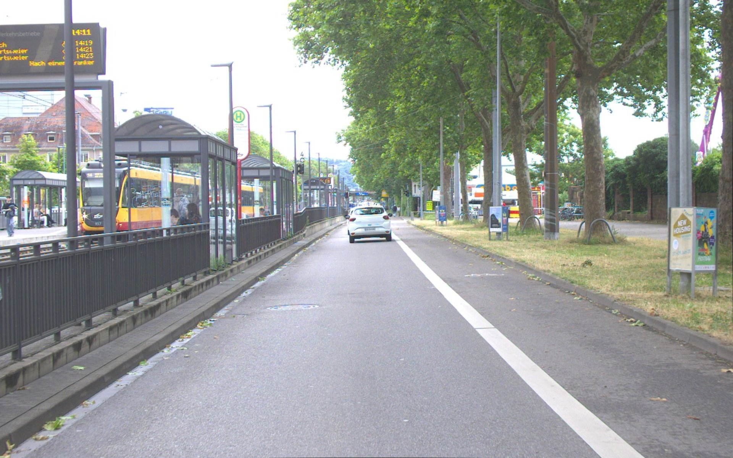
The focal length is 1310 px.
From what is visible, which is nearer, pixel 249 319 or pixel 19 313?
pixel 19 313

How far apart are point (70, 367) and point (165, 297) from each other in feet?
20.0

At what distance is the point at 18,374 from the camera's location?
32.9 ft

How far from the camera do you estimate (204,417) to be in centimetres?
952

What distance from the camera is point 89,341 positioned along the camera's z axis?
12.5 m

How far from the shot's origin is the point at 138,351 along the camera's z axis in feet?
42.8

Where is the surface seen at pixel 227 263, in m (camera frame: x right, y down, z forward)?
(-2.57, 0.74, 24.68)

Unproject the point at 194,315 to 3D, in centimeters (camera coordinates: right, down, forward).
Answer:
(-224, 119, 1726)

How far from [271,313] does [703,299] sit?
599 cm

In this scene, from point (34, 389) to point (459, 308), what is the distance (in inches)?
351

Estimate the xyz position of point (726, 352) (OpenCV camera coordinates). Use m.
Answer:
(3.44, 1.21, 12.41)

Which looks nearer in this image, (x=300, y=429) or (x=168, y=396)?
(x=300, y=429)

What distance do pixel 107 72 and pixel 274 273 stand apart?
13.4 m

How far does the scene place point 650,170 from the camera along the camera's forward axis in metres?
74.0

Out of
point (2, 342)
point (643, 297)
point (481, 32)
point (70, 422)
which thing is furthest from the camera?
point (481, 32)

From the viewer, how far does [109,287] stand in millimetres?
14245

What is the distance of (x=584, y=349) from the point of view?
1311 centimetres

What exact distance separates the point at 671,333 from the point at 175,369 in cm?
550

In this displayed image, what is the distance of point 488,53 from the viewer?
57.8 meters

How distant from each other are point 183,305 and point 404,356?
20.2 feet

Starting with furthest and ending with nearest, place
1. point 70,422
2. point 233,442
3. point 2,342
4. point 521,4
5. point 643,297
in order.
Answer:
point 521,4 > point 643,297 > point 2,342 > point 70,422 > point 233,442

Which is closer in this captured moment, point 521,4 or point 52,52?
point 52,52

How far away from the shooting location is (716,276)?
21499 millimetres
